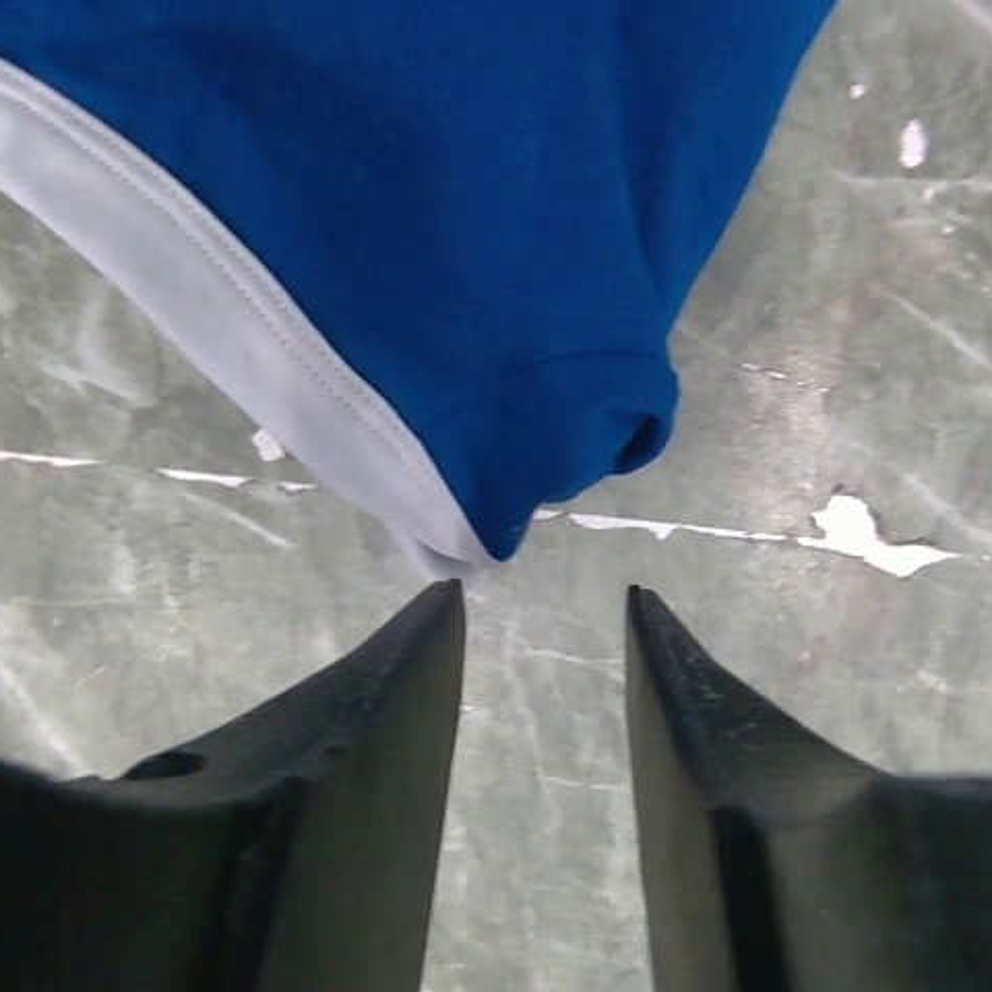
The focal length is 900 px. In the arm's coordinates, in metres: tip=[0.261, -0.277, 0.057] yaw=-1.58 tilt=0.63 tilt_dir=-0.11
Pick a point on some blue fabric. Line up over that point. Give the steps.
Blue fabric: at (470, 160)
Where the gripper would land: (537, 527)
Error right in the picture ≈ -0.012 m
Error up in the picture ≈ 0.072 m
Picture right, in the arm's axes = (cos(yaw), sin(yaw)) = (cos(-1.58), sin(-1.58)) = (-0.009, -1.000)
Picture up, in the arm's axes = (-sin(yaw), cos(yaw)) = (1.000, -0.009)
Move = error right × picture right + error up × picture up = -0.012 × (-0.009, -1.000) + 0.072 × (1.000, -0.009) = (0.072, 0.011) m
New position = tip + move = (0.261, -0.277) + (0.072, 0.011) = (0.333, -0.266) m
Length of the move = √(0.072² + 0.011²) = 0.073 m
Already lined up (within 0.02 m)? 0.073 ≥ 0.02, so no
